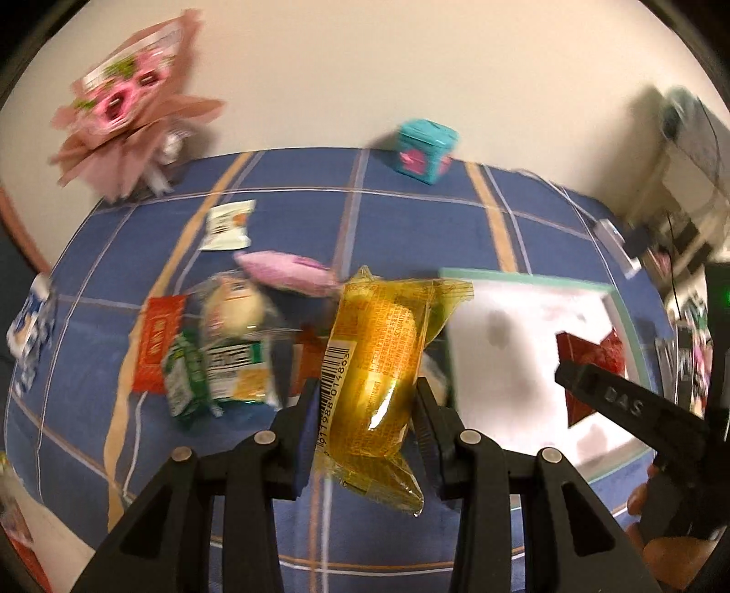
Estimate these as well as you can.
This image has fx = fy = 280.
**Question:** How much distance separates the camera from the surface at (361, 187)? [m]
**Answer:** 0.380

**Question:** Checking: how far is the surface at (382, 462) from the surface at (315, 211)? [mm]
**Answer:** 321

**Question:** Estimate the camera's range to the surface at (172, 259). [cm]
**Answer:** 30.3

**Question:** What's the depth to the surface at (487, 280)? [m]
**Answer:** 0.280

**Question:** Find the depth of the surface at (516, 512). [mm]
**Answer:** 170

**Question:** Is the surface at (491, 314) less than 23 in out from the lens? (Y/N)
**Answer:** Y

